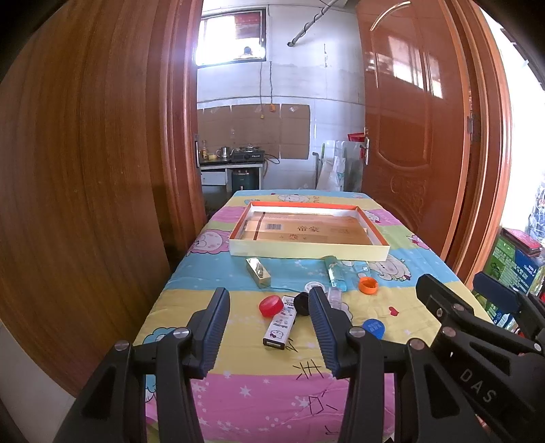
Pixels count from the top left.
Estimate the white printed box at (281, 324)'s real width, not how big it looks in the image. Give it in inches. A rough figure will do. That'd be about 1 in.
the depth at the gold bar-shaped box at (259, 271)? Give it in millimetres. The gold bar-shaped box at (259, 271) sits about 311 mm away.
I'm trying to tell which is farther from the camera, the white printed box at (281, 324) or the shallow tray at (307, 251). It's the shallow tray.
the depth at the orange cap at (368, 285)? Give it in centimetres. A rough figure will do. I'd estimate 29 cm.
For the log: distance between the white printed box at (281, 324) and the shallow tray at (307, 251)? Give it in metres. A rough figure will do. My estimate is 0.16 m.
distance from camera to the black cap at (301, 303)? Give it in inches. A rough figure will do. 10 in.
